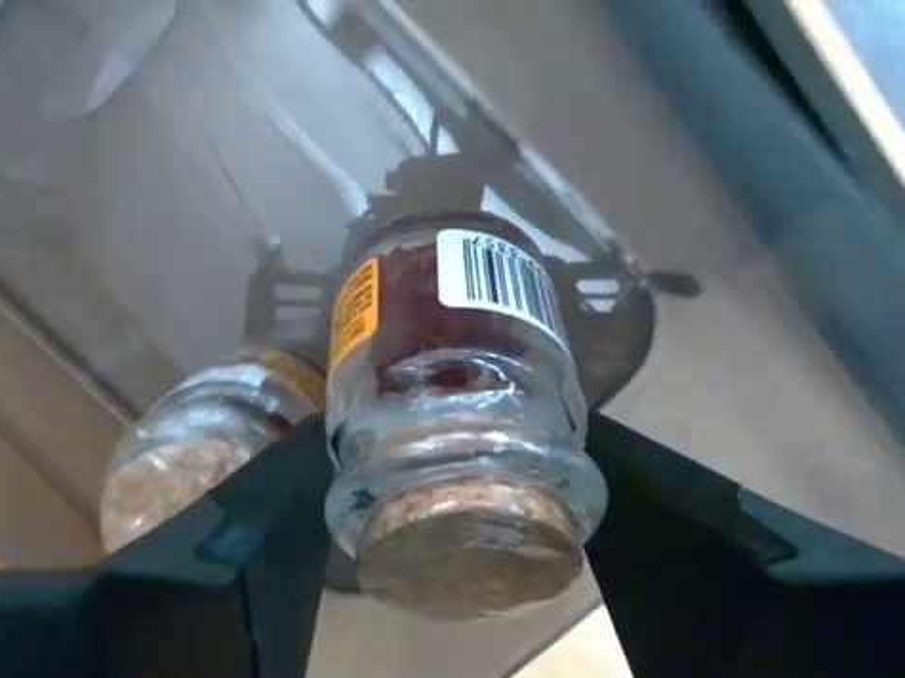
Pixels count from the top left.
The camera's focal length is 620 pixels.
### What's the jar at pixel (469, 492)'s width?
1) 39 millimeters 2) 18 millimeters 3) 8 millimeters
1)

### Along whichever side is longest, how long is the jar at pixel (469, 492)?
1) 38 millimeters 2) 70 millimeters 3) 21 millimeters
2)

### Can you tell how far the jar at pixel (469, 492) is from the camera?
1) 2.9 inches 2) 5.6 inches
1)

